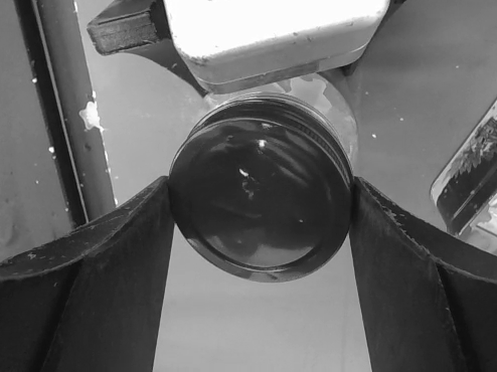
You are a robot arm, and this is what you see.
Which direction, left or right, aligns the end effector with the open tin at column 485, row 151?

right

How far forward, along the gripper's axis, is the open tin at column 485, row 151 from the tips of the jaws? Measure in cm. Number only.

6

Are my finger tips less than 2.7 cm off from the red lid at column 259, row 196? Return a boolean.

True

